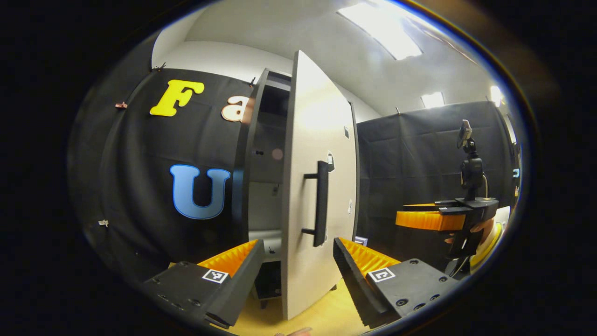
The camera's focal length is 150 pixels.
Input: the spot at pixel (388, 212) vs the spot at pixel (212, 174), which is further away
Output: the spot at pixel (388, 212)
Input: The spot at pixel (385, 244) is how far from the camera? Roughly is fine. Say it as you would aloud.
Output: one hundred three centimetres
Input: Quick check: how far is the spot at pixel (212, 174) from the spot at pixel (211, 136)? Roughly is fine. Say it as you would aloud.
Output: twenty-five centimetres
Input: is the spot at pixel (398, 235) more distant from the lens than the spot at pixel (218, 210)
Output: yep
Input: Given the spot at pixel (211, 136) and the spot at pixel (409, 180), return the one closer to the camera.
Output: the spot at pixel (211, 136)
